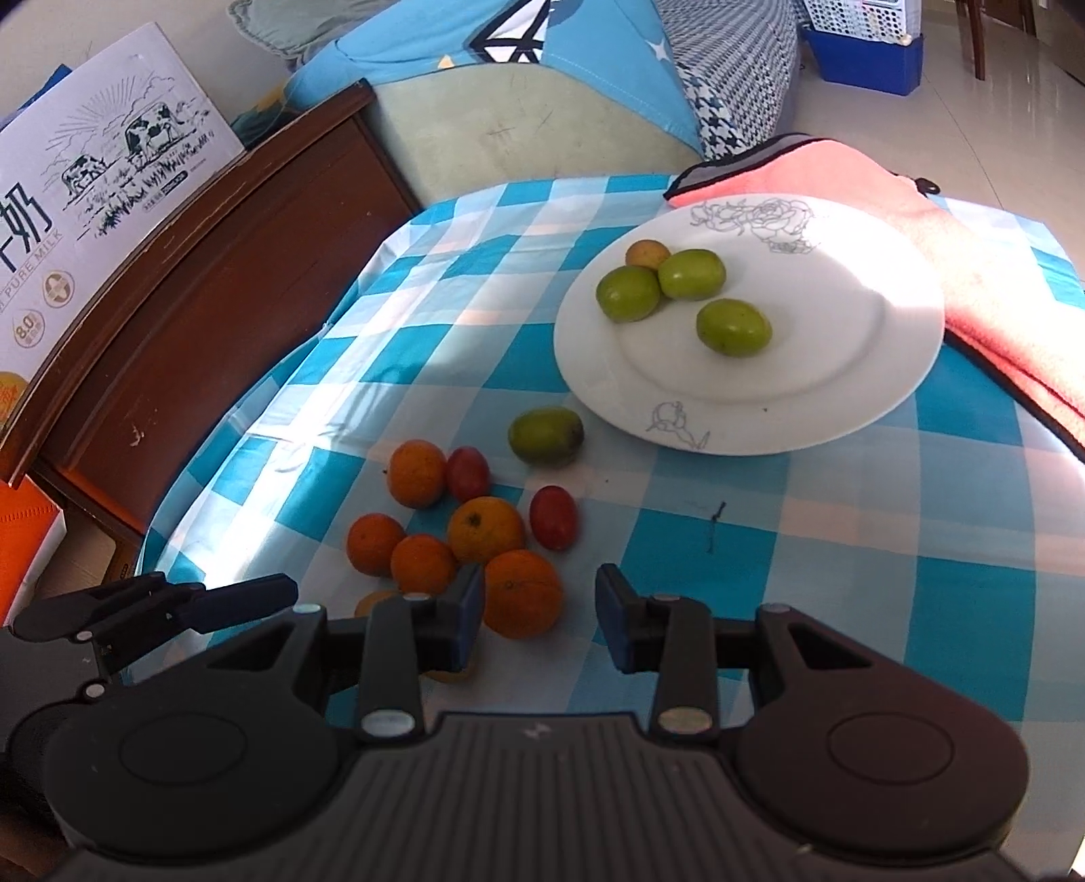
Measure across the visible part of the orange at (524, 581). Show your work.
Physical size ~ 3.3 cm
Opposite edges: (523, 639), (525, 549)
Apparent size = sqrt((525 - 523)**2 + (639 - 549)**2) = 90 px
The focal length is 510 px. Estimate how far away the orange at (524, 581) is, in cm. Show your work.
Distance from the camera = focal length * physical size / apparent size = 510 * 3.3 / 90 = 18.7 cm
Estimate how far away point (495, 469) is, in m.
0.24
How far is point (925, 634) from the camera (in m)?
0.13
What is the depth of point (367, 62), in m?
0.37
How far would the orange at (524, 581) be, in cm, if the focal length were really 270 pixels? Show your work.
Distance from the camera = focal length * physical size / apparent size = 270 * 3.3 / 90 = 9.9 cm
